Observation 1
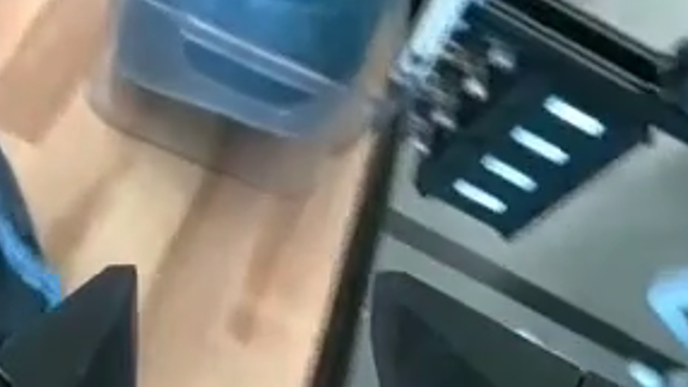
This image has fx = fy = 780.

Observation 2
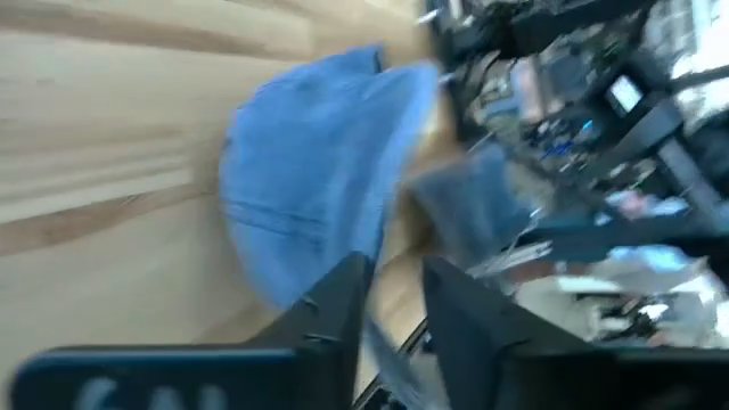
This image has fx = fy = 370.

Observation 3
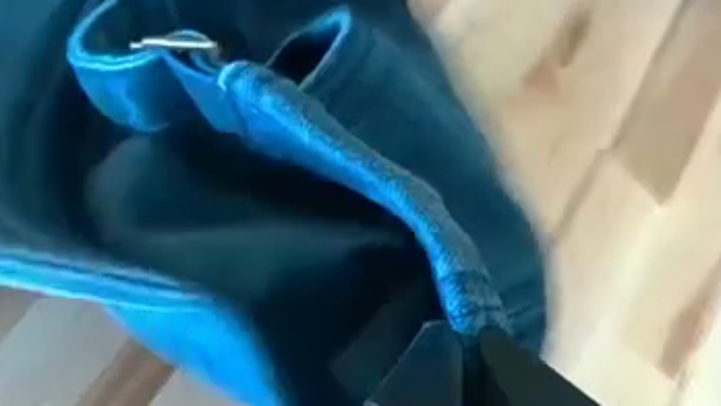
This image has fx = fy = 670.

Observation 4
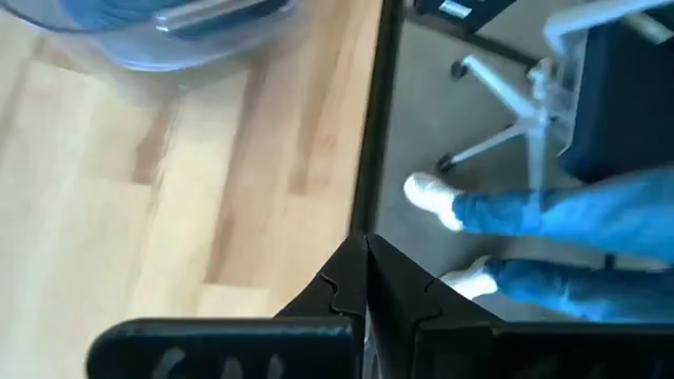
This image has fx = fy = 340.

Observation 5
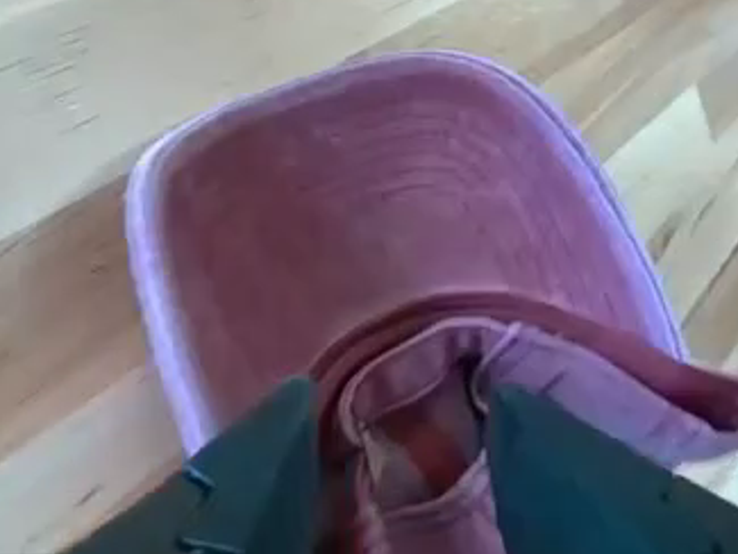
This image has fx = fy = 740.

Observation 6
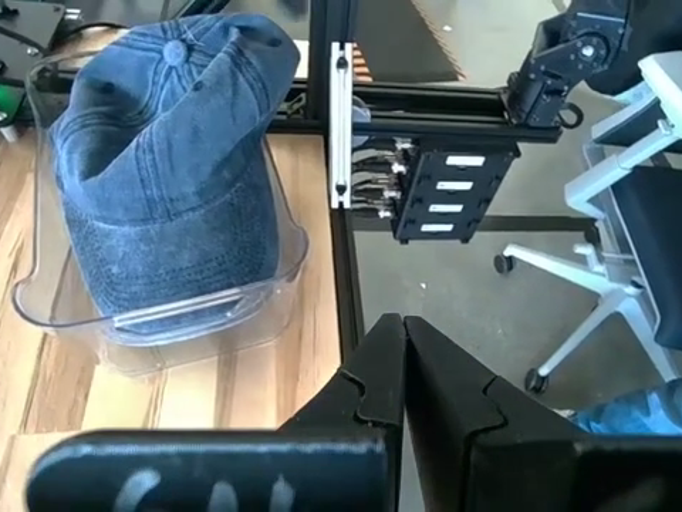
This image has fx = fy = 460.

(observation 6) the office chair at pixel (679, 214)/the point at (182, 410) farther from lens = The office chair at pixel (679, 214)
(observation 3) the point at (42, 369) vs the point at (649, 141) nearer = The point at (42, 369)
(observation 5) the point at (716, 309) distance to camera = 37.6 cm
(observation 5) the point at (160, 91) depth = 19.7 cm
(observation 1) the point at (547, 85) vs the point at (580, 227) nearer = The point at (547, 85)
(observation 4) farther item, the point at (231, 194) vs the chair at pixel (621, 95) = The chair at pixel (621, 95)
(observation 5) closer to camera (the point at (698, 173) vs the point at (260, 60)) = The point at (260, 60)
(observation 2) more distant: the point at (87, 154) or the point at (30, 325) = The point at (87, 154)
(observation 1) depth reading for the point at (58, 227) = 38.4 cm
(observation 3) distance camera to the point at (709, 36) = 31.5 cm
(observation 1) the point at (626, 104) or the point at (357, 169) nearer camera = The point at (357, 169)
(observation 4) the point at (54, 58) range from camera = 20.9 cm
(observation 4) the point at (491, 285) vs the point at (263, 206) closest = The point at (263, 206)
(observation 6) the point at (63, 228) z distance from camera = 41.7 cm
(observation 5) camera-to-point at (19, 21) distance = 17.5 cm
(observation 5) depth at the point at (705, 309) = 36.8 cm
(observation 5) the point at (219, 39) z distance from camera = 20.8 cm
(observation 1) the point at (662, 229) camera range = 224.9 cm
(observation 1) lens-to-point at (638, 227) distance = 220.6 cm
